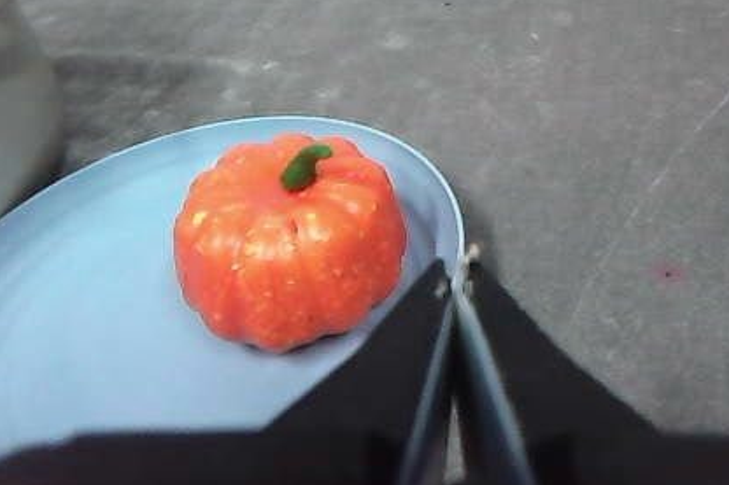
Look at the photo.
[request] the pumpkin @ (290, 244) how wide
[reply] 7.8 centimetres
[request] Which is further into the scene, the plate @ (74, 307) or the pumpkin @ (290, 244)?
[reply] The plate, I'd say.
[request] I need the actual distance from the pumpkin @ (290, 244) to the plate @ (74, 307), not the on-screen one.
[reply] I get 11.8 centimetres.
